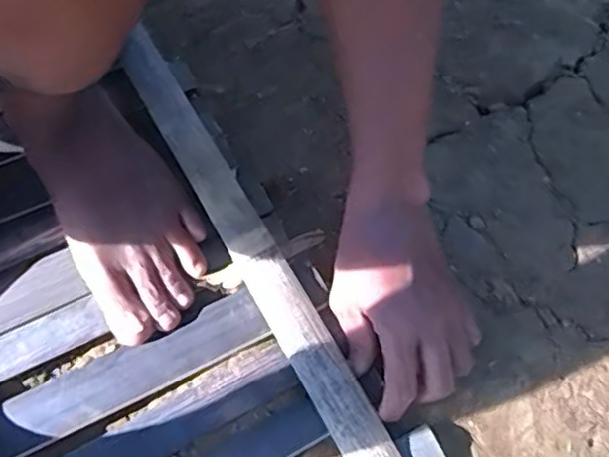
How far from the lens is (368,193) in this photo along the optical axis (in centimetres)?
40.5

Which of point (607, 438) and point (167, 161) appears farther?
point (167, 161)

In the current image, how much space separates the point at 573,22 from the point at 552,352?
0.309 meters

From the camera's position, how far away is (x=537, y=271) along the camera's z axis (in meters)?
0.474

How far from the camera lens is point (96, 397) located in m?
0.442

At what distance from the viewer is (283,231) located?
1.620 feet

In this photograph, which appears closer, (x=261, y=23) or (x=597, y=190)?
(x=597, y=190)

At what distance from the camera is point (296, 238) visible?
1.610 feet

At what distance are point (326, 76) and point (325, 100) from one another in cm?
2.7

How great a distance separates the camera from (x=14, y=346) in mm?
466

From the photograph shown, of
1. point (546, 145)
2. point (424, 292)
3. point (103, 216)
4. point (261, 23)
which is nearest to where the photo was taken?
point (424, 292)

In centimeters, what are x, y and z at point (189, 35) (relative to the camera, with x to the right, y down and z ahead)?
(-10.2, -17.2, 58.1)

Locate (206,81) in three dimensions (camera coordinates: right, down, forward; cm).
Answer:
(-8.5, -12.7, 56.7)

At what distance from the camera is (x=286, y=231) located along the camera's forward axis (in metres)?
0.495

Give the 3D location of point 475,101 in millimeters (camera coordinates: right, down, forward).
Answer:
(149, -110, 551)

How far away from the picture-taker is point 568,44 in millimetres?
562

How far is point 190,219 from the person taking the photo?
481 mm

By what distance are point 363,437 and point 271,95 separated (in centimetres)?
29.9

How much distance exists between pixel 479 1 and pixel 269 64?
0.673 ft

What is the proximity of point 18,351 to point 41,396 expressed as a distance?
0.139ft

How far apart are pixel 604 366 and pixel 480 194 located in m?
0.158

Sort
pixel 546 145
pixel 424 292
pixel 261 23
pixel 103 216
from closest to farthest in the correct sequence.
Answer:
pixel 424 292
pixel 103 216
pixel 546 145
pixel 261 23

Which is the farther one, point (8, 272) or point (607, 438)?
point (8, 272)
